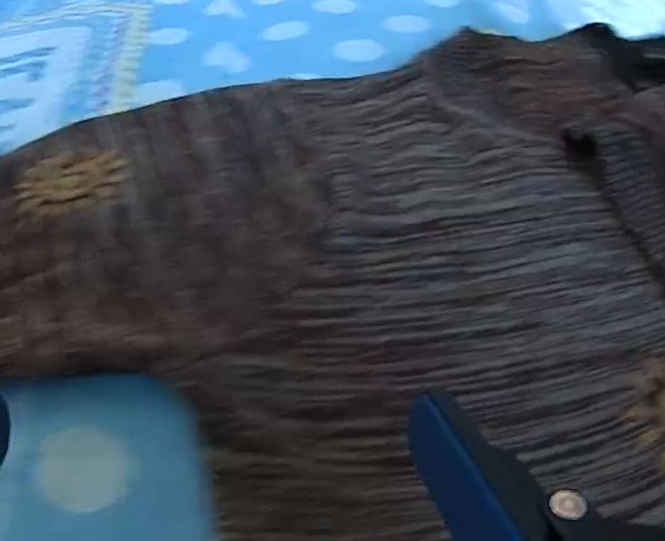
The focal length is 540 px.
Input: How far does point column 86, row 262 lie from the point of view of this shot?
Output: Close to 19.1 cm.
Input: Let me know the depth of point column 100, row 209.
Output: It's 21.1 cm away.
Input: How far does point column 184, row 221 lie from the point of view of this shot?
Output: Point column 184, row 221 sits about 20.9 cm away.
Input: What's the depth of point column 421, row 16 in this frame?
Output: Roughly 35.6 cm from the viewpoint.
